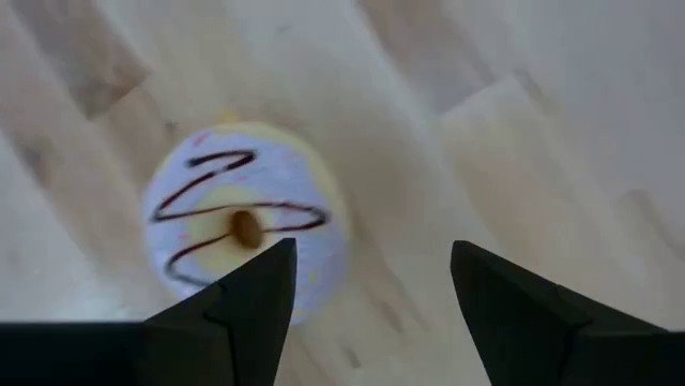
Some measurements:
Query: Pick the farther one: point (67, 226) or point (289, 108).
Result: point (67, 226)
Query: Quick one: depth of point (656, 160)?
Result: roughly 12.7 centimetres
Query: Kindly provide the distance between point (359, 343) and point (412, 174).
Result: roughly 8.1 centimetres
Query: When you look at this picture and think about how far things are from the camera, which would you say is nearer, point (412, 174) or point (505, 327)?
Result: point (505, 327)
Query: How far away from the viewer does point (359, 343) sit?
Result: roughly 15.8 centimetres
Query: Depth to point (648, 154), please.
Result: roughly 12.8 centimetres
